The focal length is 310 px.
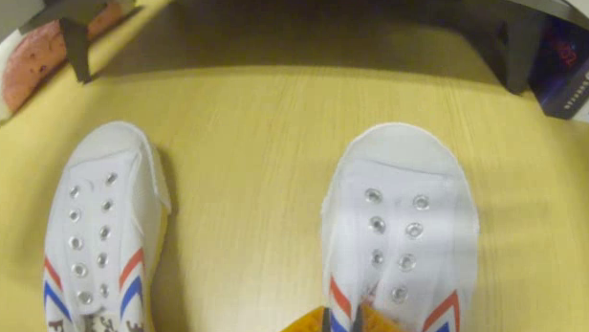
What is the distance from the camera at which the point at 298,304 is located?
0.15m

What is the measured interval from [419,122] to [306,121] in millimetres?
83

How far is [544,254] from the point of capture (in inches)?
5.58

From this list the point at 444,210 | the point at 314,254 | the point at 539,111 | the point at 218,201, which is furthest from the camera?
the point at 539,111

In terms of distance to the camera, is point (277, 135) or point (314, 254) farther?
point (277, 135)

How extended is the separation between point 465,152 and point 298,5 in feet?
0.93

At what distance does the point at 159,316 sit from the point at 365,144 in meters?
0.16

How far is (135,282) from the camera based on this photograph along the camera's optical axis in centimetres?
11.8

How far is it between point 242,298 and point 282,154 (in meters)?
0.10

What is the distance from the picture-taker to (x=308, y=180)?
0.622 feet

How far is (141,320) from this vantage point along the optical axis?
4.28 inches

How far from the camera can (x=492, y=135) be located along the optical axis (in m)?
0.20

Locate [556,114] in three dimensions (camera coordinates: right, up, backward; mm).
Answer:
(239, 61, -204)

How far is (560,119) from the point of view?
0.21 metres

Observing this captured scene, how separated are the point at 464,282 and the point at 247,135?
0.561 ft

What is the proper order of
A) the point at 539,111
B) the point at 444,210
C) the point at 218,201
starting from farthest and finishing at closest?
the point at 539,111
the point at 218,201
the point at 444,210

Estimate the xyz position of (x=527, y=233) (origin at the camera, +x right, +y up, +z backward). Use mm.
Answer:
(149, -48, -152)

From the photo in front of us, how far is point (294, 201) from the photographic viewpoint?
0.18 m

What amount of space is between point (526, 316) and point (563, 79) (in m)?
0.22

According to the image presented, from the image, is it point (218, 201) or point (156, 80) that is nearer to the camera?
point (218, 201)

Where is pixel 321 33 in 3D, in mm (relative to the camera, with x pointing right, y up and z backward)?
(24, 156, -289)

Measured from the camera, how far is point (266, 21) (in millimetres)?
312

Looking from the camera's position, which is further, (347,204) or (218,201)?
(218,201)
